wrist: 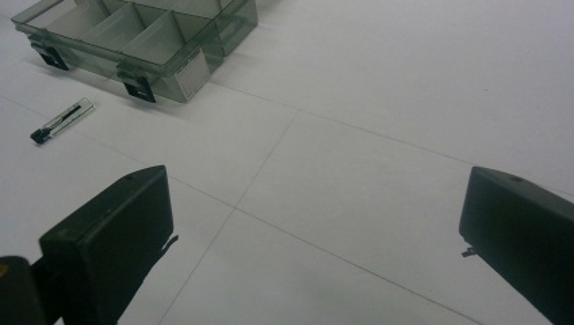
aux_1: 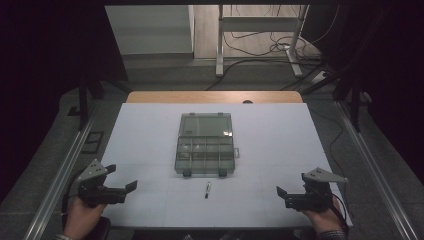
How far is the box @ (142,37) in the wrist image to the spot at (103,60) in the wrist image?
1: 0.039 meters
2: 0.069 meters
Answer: 1
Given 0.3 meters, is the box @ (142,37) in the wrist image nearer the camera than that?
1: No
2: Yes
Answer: 2
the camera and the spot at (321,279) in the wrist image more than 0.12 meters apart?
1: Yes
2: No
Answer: 1
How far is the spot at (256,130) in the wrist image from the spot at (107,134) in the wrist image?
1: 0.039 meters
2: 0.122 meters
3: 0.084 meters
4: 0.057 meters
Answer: 2
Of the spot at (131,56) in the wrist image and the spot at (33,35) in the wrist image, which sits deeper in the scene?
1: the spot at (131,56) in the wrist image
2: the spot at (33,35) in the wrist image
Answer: 2
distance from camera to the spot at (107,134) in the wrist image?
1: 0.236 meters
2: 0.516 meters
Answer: 1
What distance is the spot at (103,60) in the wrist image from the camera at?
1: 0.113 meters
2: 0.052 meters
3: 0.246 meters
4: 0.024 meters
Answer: 3
